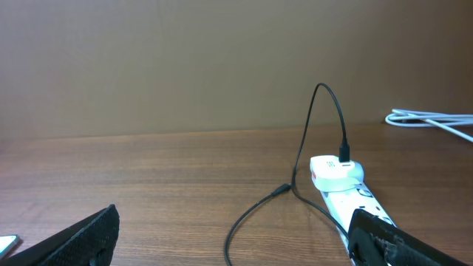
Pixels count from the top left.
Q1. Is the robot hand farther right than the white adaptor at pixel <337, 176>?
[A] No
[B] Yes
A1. A

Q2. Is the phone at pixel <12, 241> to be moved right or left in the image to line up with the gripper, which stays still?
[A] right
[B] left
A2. A

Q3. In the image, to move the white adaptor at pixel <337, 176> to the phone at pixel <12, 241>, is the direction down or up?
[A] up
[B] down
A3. B

